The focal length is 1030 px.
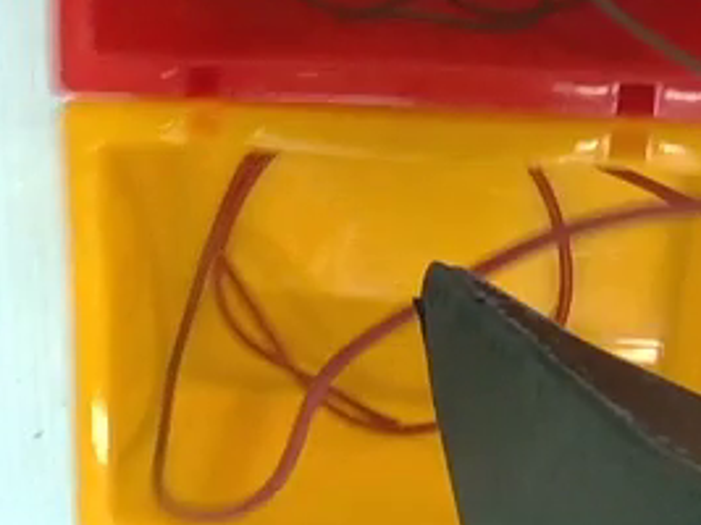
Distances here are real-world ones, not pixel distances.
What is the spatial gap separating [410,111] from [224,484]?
12.2 cm

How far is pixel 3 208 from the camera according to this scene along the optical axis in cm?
32.8

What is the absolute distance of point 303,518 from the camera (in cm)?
27.8

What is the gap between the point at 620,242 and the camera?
0.307m

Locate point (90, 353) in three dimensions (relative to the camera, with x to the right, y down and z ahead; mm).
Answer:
(-65, 23, 253)

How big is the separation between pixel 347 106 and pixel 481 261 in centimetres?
10.0

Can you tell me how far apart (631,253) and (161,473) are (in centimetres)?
14.6

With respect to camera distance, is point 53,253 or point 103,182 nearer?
point 103,182

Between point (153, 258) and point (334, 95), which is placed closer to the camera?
point (334, 95)

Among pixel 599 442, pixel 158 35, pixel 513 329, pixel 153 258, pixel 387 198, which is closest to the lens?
pixel 599 442

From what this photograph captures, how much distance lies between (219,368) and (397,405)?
56 mm

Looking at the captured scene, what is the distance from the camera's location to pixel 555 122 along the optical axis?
22.3cm

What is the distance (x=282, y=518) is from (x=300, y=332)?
0.066 metres

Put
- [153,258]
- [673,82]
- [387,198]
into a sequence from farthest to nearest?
[387,198] → [153,258] → [673,82]

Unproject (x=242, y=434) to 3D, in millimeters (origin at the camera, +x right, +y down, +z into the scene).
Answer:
(-33, 51, 310)

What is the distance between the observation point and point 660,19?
0.929 feet

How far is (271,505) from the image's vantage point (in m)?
0.282

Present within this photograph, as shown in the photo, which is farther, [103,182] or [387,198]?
[387,198]

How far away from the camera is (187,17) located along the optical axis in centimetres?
29.1

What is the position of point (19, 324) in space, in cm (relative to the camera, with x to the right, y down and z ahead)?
(-11.3, 2.2, 34.2)

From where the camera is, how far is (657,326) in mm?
315

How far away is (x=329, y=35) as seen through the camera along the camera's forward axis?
280mm

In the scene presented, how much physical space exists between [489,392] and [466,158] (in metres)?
0.109
